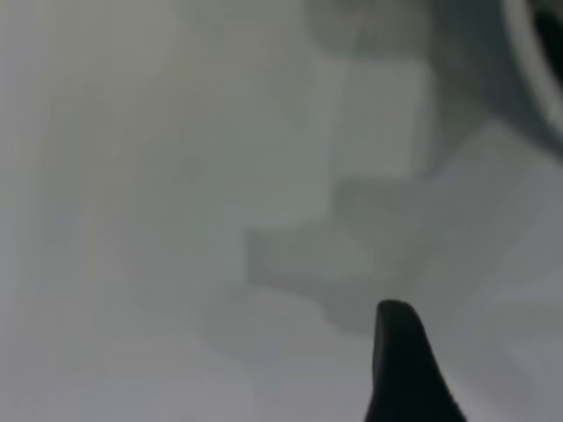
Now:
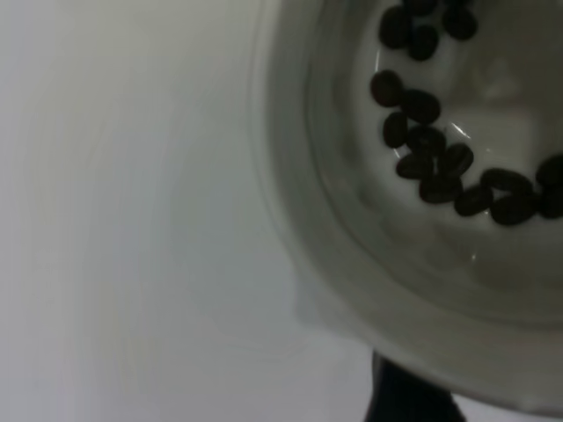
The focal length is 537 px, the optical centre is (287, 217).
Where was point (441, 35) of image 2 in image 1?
out of view
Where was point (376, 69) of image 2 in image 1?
out of view
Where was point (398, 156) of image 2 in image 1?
out of view
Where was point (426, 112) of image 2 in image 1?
out of view
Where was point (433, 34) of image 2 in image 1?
out of view
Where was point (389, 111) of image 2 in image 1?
out of view
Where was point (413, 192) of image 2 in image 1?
out of view
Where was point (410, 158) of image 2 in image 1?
out of view
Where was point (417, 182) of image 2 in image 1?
out of view
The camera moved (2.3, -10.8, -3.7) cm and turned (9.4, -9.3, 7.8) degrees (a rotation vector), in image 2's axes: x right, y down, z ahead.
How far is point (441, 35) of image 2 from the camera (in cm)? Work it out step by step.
Match in image 1: out of view, so can't triangulate
Depth by eye ≈ 16.6 cm
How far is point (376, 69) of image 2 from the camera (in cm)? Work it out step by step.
Match in image 1: out of view, so can't triangulate
Depth by eye ≈ 17.5 cm
